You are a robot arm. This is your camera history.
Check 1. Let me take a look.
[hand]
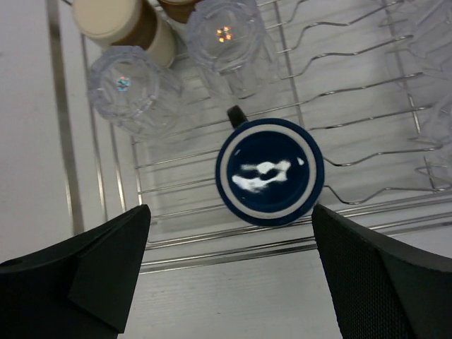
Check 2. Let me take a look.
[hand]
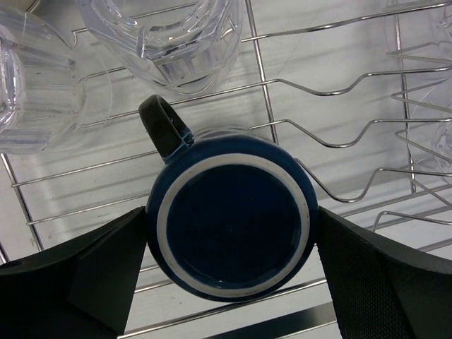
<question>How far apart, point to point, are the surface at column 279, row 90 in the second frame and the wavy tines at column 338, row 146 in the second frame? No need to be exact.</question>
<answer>Approx. 3in</answer>
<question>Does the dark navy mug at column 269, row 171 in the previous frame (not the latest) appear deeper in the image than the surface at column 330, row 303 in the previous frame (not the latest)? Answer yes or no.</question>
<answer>No</answer>
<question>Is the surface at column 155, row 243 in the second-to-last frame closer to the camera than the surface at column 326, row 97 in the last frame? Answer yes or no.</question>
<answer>No</answer>
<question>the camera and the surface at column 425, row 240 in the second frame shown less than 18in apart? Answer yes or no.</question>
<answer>Yes</answer>
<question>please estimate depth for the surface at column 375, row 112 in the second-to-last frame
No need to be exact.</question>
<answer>Approx. 12in</answer>
